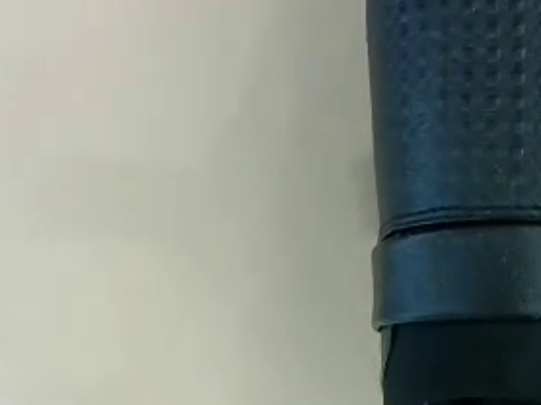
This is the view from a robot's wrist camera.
> Hey, which is nearer the camera, point (333,396) or point (26,367)?
point (333,396)
> Hey, which is nearer the camera, point (232,49) or point (88,279)?
point (232,49)
> Hey, which is nearer the camera, point (117,326) or point (347,246)?
point (347,246)
> Find the distance between point (277,154) and the camera.
26.2 centimeters
